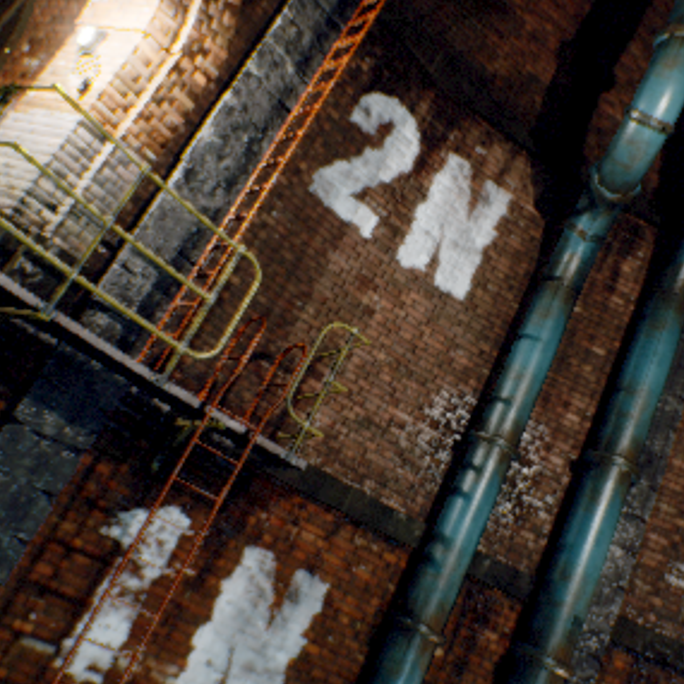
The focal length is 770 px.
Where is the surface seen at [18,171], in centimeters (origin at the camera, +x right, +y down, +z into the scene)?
(-262, -140, 683)

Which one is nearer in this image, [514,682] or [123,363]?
[123,363]

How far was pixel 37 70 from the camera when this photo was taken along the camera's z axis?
351 inches

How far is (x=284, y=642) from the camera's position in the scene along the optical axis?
24.6ft

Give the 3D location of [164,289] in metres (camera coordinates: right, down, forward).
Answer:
(-1.53, -0.46, 7.17)

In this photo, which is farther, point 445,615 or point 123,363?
point 445,615

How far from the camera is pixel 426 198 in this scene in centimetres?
889

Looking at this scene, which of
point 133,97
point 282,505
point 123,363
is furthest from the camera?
point 282,505

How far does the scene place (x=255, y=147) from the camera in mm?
7700

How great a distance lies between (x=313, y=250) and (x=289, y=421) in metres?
1.80

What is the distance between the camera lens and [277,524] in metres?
7.68

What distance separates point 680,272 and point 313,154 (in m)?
4.41

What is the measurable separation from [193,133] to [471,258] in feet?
11.1

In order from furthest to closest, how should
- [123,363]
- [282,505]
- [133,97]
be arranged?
[282,505]
[133,97]
[123,363]

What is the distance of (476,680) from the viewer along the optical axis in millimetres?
7654

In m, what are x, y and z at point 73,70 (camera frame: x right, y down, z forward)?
(-2.33, -2.41, 7.32)

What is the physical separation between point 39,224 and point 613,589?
6.47m

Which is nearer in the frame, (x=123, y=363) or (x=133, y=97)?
(x=123, y=363)

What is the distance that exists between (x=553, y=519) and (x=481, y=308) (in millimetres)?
2532

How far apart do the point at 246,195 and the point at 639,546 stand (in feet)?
17.8

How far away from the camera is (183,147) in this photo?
7.47 m

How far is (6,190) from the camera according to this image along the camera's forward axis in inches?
266

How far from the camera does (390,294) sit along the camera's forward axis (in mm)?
8522
